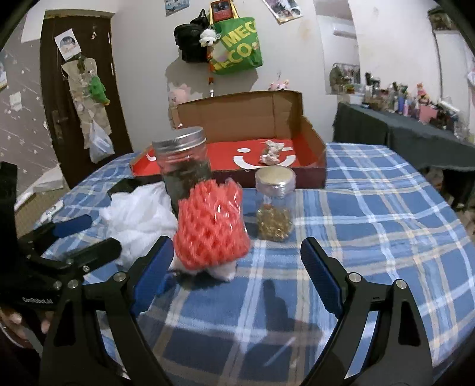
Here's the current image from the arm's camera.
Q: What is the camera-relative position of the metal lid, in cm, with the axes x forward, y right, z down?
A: (16.0, -5.0, -4.4)
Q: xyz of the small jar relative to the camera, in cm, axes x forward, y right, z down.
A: (17.6, 3.8, 1.6)
